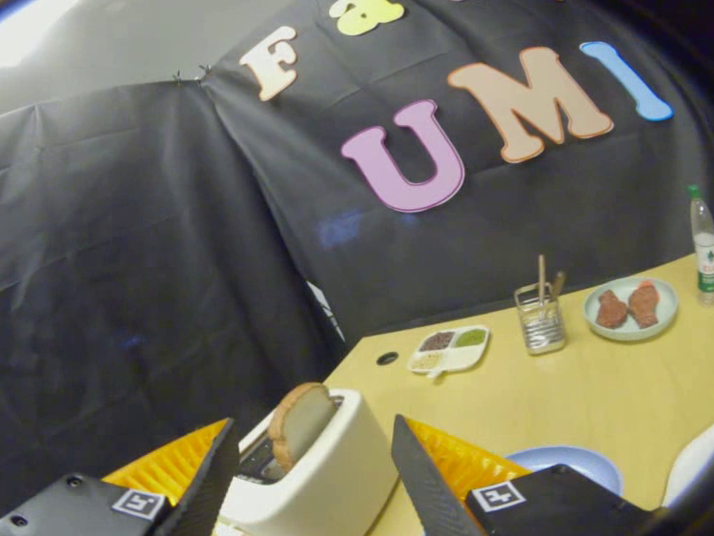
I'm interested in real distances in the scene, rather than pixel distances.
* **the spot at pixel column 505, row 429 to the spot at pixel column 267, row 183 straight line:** 107 centimetres.
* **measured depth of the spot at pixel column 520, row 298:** 60 centimetres.
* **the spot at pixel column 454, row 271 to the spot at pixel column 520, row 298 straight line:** 30 centimetres.
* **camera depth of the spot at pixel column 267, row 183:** 106 centimetres.
